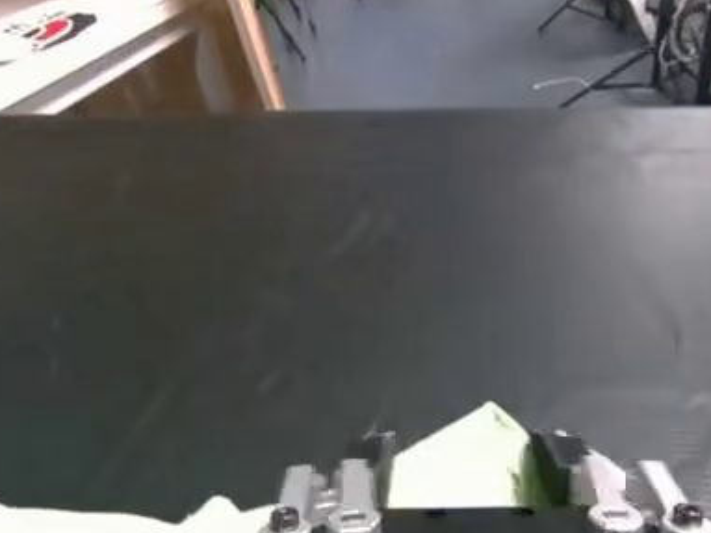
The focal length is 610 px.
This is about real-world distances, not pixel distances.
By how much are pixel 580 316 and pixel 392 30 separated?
11.419 feet

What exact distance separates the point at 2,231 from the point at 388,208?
0.289 meters

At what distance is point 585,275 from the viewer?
1.027ft

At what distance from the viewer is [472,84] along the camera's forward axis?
268.5cm

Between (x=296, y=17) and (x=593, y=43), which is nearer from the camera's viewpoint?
(x=593, y=43)

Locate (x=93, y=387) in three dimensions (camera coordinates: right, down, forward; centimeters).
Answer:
(-13.1, 6.2, 32.4)

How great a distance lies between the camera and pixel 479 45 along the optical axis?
10.039 feet

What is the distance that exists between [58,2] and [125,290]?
0.893 metres

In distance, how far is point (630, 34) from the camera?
283.0 cm

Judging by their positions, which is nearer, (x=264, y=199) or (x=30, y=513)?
(x=30, y=513)

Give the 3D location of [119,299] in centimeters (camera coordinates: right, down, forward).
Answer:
(-13.8, 2.1, 38.2)

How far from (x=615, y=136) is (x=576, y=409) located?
25.2 cm

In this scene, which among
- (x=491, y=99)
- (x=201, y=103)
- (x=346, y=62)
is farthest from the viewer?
(x=346, y=62)

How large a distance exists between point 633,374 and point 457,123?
0.283 metres

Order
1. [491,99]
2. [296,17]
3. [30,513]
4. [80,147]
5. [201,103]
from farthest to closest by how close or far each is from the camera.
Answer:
[296,17]
[491,99]
[201,103]
[80,147]
[30,513]

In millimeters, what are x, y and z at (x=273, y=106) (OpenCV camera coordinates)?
(-142, -286, 1152)

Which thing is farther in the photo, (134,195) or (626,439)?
(134,195)

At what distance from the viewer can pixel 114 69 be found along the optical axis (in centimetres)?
98.1

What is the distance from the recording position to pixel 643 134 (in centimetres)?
41.9

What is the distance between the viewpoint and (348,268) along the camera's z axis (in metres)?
0.362

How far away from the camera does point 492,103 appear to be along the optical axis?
2.495 metres

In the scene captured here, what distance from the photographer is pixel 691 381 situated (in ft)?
0.803

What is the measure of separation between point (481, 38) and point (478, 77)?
0.529m
